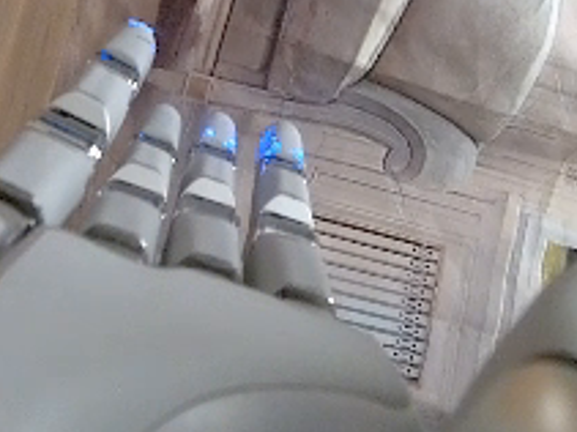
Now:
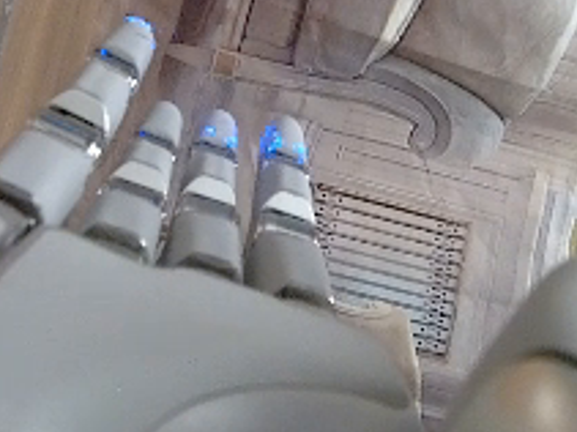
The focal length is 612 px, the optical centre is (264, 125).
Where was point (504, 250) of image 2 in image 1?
[477, 273]
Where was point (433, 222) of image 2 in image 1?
[409, 246]
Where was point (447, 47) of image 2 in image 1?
[420, 72]
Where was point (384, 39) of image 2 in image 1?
[357, 64]
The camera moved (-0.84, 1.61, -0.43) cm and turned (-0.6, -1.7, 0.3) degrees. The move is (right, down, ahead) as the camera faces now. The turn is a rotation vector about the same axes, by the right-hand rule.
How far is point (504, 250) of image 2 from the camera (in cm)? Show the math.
In image 1: (477, 273)
Lens distortion: small, but non-square pixels can throw off triangulation
Depth ≈ 67.0 cm
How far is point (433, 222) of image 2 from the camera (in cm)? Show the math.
In image 1: (409, 246)
Lens distortion: small, but non-square pixels can throw off triangulation
Depth ≈ 66.4 cm
